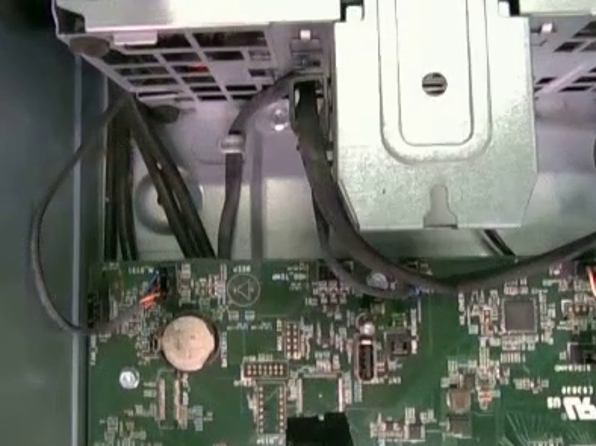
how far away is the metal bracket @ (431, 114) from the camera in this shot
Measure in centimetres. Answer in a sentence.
In this image, the depth of the metal bracket @ (431, 114) is roughly 14.7 centimetres.
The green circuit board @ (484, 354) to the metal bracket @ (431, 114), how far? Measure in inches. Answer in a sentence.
Going straight from the green circuit board @ (484, 354) to the metal bracket @ (431, 114) covers 4.5 inches.
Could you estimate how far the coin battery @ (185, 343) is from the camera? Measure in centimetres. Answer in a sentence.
The camera is separated from the coin battery @ (185, 343) by 22.1 centimetres.
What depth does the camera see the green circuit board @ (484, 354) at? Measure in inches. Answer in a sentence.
In this image, the depth of the green circuit board @ (484, 354) is roughly 8.7 inches.
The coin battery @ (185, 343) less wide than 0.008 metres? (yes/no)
no
